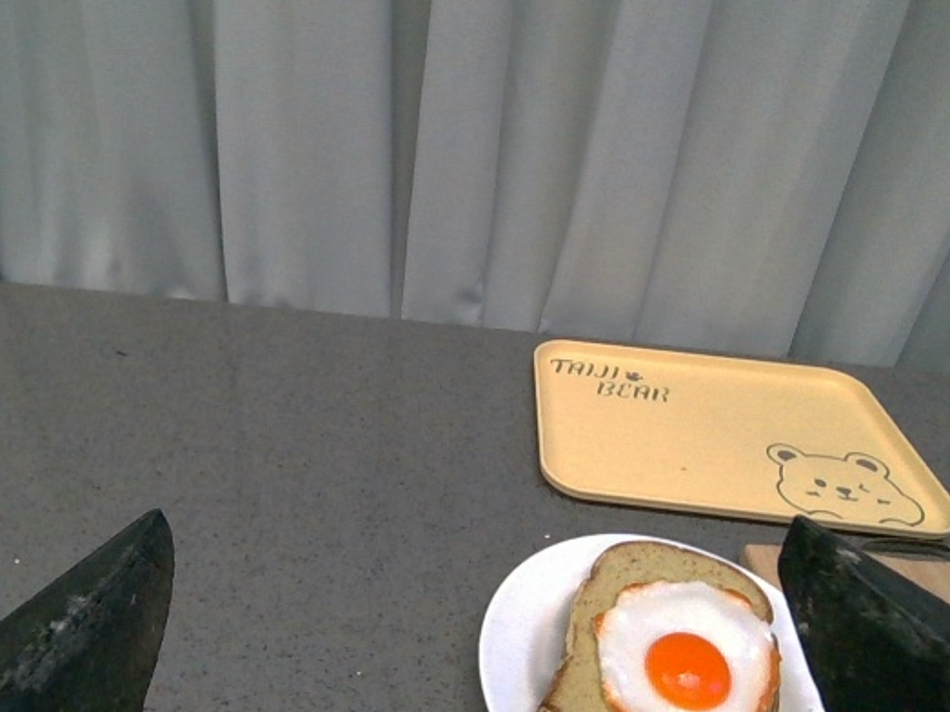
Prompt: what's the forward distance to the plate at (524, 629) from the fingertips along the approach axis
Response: About 205 millimeters.

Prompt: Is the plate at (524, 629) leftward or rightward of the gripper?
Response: Right.

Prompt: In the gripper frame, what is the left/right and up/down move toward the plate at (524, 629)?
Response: Right 56 millimeters / down 240 millimeters.

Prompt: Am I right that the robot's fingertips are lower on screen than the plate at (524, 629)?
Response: No.

